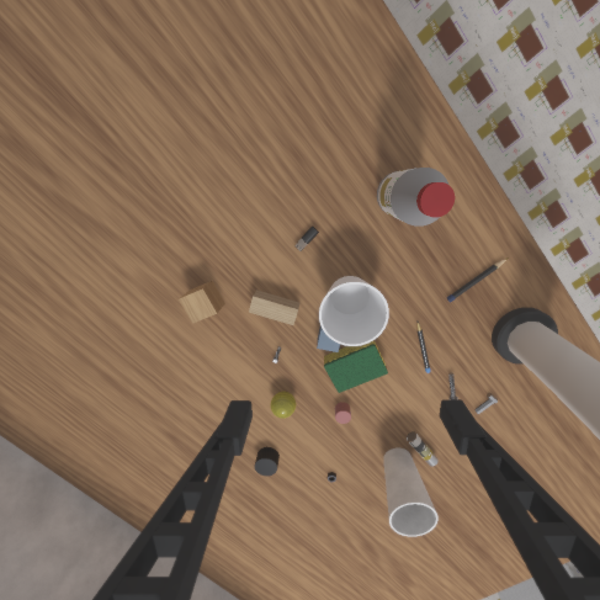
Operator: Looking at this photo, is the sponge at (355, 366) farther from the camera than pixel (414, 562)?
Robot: no
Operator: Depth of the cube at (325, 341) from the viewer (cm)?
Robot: 47.7 centimeters
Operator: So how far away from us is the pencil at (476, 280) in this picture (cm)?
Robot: 45.1 centimeters
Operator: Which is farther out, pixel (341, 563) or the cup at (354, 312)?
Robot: pixel (341, 563)
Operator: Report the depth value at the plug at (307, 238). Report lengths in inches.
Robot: 17.6 inches
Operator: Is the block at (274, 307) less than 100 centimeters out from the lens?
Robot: yes
